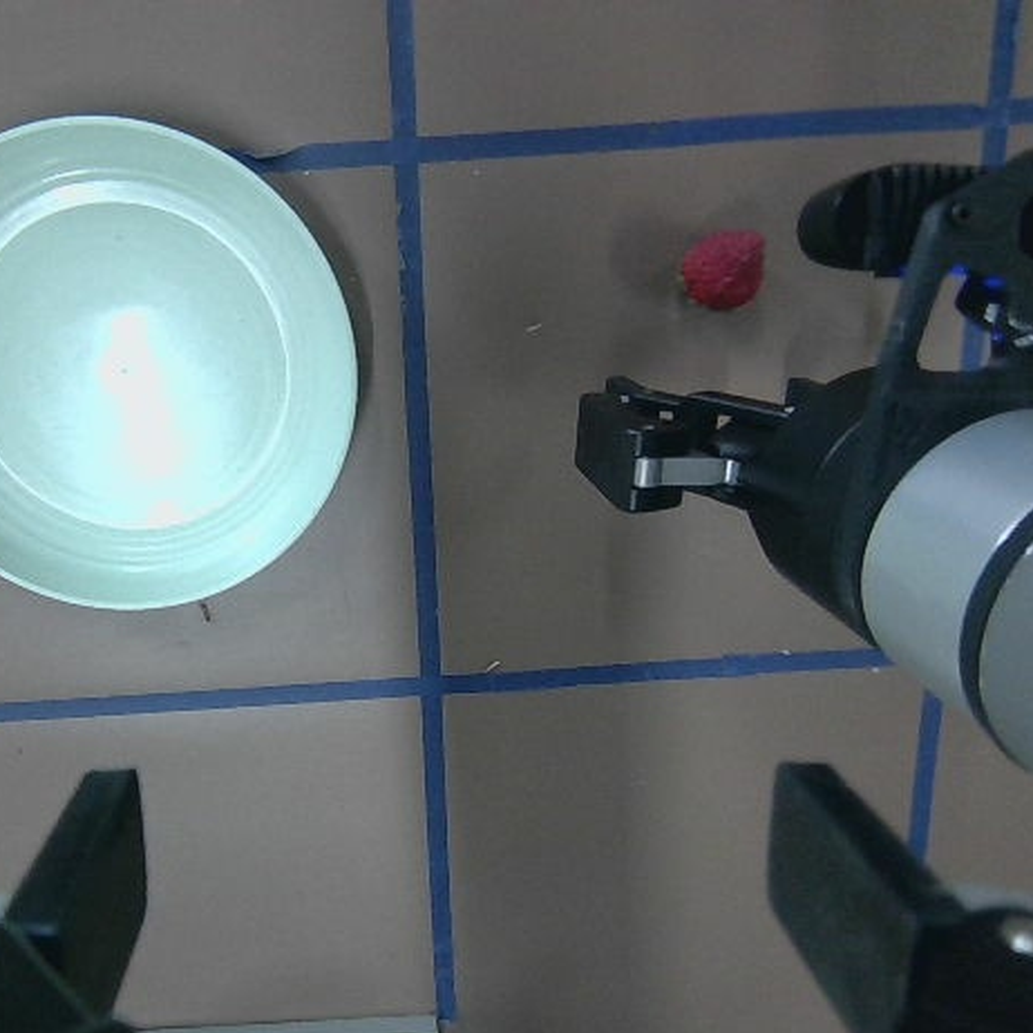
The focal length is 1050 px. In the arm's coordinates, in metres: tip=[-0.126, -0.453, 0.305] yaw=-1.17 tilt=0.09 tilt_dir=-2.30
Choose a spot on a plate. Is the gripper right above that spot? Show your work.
Plate: at (110, 356)
Going straight down, the gripper lands at: (395, 424)
Error right in the picture ≈ -0.119 m
Error up in the picture ≈ 0.032 m
Picture right, in the arm's axes = (cos(yaw), sin(yaw)) = (cos(-1.17), sin(-1.17)) = (0.390, -0.921)
Picture up, in the arm's axes = (-sin(yaw), cos(yaw)) = (0.921, 0.390)
Move = error right × picture right + error up × picture up = -0.119 × (0.390, -0.921) + 0.032 × (0.921, 0.390) = (-0.017, 0.122) m
Target = tip + move = (-0.126, -0.453) + (-0.017, 0.122) = (-0.143, -0.331) m
Distance to move = √((-0.017)² + 0.122²) = 0.123 m
Lined up (within 0.02 m)? 0.123 ≥ 0.02, so no
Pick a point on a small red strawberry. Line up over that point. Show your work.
Small red strawberry: at (723, 269)
Going straight down, the gripper lands at: (395, 424)
Error right in the picture ≈ 0.128 m
Error up in the picture ≈ 0.064 m
Picture right, in the arm's axes = (cos(yaw), sin(yaw)) = (cos(-1.17), sin(-1.17)) = (0.390, -0.921)
Picture up, in the arm's axes = (-sin(yaw), cos(yaw)) = (0.921, 0.390)
Move = error right × picture right + error up × picture up = 0.128 × (0.390, -0.921) + 0.064 × (0.921, 0.390) = (0.109, -0.093) m
Target = tip + move = (-0.126, -0.453) + (0.109, -0.093) = (-0.017, -0.546) m
Distance to move = √(0.109² + (-0.093)²) = 0.143 m
Lined up before the move (within 0.02 m)? 0.143 ≥ 0.02, so no
